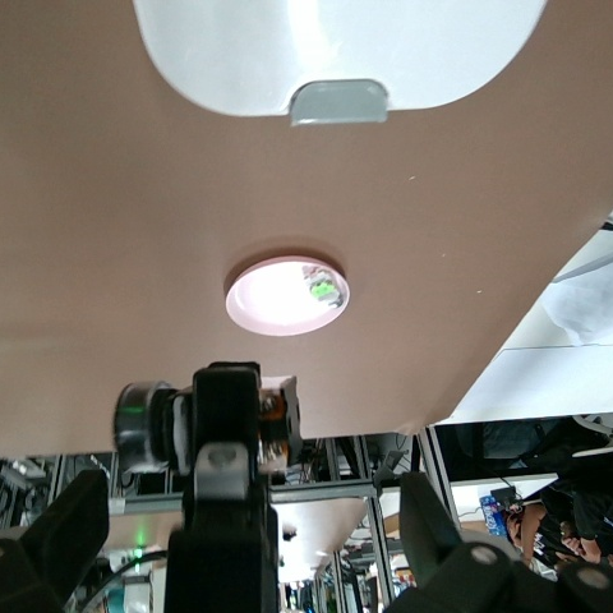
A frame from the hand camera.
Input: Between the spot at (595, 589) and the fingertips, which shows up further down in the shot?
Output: the spot at (595, 589)
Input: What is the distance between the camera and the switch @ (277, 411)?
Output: ~29.5 centimetres
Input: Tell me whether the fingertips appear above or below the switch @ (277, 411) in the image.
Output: below
